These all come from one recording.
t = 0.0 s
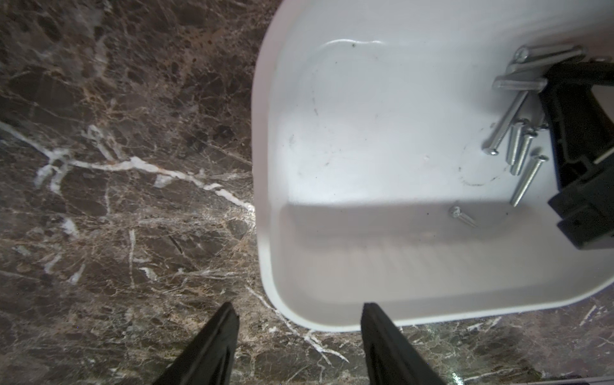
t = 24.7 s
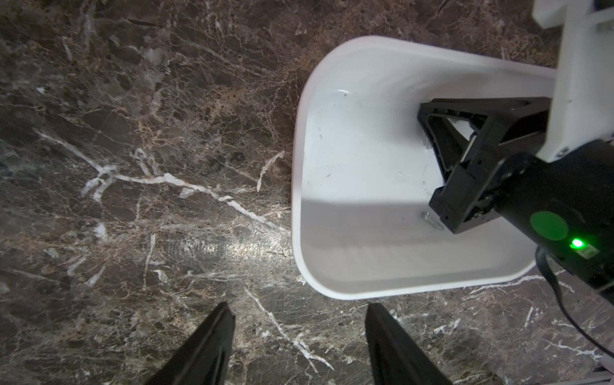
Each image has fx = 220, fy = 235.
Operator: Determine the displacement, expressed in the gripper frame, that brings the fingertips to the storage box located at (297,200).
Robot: Left 0.002 metres, up 0.025 metres, forward 0.053 metres
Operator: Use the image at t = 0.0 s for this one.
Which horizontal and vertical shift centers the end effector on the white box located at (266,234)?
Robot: Left 0.014 metres, up 0.035 metres
